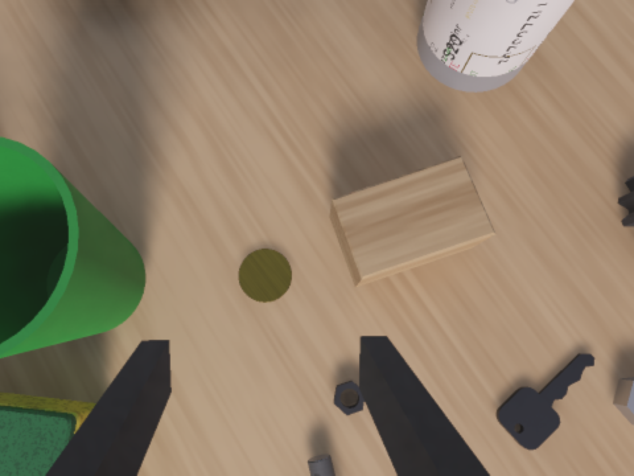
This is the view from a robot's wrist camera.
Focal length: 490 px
the key at (539, 405) fingertip range - 15 cm
the nut at (341, 405) fingertip range - 11 cm
the block at (410, 221) fingertip range - 11 cm
the spot at pixel (241, 172) fingertip range - 14 cm
the coin at (264, 275) fingertip range - 11 cm
